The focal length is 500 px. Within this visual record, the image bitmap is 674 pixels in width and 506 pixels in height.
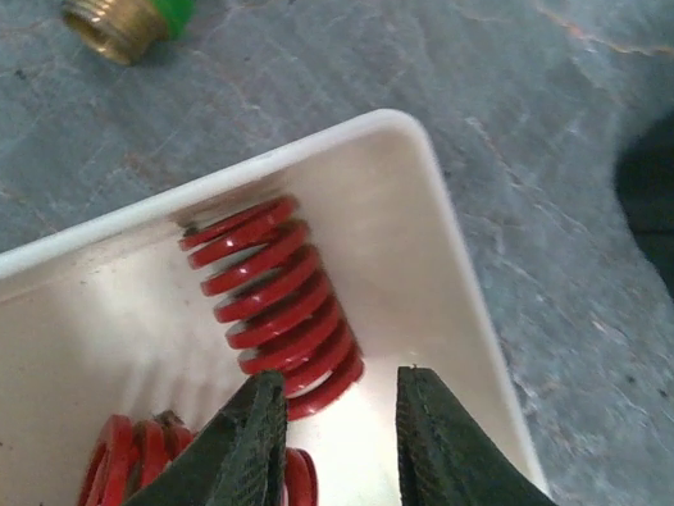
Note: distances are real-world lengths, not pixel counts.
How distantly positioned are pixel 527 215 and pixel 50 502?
6.85 inches

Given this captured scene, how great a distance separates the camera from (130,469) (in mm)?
106

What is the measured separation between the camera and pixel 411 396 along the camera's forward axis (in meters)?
0.09

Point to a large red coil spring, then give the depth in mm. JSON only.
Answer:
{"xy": [273, 295], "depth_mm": 112}

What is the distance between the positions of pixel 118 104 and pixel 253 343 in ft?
0.24

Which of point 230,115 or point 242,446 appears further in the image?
point 230,115

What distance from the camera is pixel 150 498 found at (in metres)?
0.06

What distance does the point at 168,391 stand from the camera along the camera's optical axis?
135mm

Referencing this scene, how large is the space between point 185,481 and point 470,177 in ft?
0.47

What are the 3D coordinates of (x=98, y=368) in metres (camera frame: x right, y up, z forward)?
(-0.061, -0.029, 0.129)

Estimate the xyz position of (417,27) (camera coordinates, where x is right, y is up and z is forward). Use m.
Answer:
(0.028, 0.078, 0.170)

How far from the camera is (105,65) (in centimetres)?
13.1

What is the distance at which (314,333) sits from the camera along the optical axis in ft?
0.38

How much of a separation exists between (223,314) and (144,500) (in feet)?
0.19

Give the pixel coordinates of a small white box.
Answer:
(446,250)

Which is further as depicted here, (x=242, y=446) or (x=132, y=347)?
(x=132, y=347)

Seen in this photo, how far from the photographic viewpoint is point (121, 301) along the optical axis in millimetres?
130

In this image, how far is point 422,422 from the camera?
77mm

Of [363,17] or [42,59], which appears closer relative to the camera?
[42,59]
